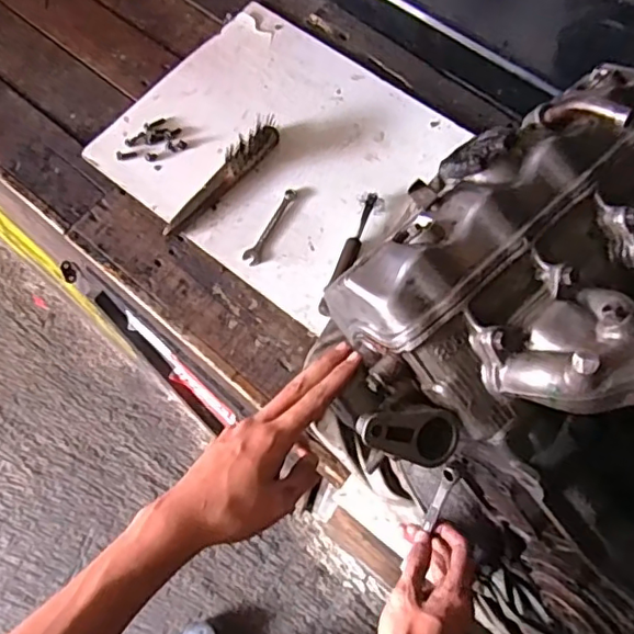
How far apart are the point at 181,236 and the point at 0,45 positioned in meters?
0.438

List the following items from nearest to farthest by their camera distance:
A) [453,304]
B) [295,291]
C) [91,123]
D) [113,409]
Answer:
[453,304], [295,291], [91,123], [113,409]

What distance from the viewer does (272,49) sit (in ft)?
2.987

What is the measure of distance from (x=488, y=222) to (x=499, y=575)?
370 mm

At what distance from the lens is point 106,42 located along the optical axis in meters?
0.918

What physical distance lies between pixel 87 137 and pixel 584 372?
2.353 feet

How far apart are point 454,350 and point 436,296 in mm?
40

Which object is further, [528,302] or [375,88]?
[375,88]

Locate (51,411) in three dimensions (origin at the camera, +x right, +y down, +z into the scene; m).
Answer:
(-0.579, 0.206, 1.356)

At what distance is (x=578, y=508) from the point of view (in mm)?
458

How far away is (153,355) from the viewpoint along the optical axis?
0.949m

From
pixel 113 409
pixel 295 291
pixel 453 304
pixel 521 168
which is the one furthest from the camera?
pixel 113 409

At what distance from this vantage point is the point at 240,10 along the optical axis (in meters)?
0.935

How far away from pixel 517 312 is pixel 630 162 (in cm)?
16.0

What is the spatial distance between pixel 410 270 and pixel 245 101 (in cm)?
52.7

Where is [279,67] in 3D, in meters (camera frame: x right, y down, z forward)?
(-0.055, -0.359, 0.901)

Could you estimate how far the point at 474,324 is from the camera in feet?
1.463

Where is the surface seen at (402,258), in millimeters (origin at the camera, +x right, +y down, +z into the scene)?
(61, -43, 459)

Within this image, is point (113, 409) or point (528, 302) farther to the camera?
point (113, 409)

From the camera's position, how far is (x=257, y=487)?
43.1 centimetres

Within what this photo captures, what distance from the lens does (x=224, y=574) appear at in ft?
4.131

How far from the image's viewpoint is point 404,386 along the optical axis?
0.470 metres
